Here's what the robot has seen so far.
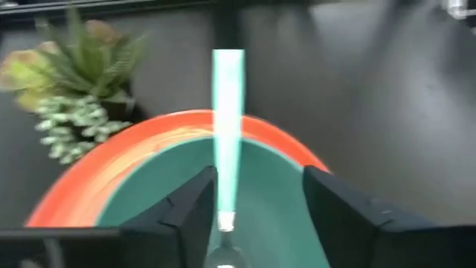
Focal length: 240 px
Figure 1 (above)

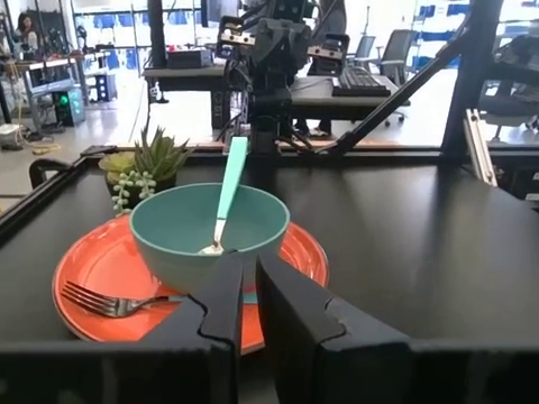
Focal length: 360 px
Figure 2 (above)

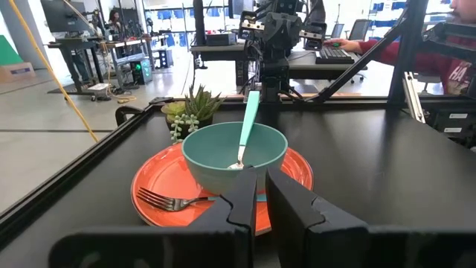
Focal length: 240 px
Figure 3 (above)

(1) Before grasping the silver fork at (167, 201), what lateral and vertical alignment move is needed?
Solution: Left: 10.9cm, down: 13.9cm.
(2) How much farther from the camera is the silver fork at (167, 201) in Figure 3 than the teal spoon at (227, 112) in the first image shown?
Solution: 16.4cm.
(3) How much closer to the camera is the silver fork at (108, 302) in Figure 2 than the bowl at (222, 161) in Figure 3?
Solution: 8.1cm.
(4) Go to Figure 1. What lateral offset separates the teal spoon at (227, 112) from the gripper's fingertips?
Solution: Left: 1.9cm.
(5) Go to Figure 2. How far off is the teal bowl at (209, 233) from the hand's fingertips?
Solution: 30.6cm.
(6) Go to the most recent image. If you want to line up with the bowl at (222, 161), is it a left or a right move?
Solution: Left.
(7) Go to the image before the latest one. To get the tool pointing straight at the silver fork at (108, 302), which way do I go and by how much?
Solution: Left: 10.9cm, down: 13.8cm.
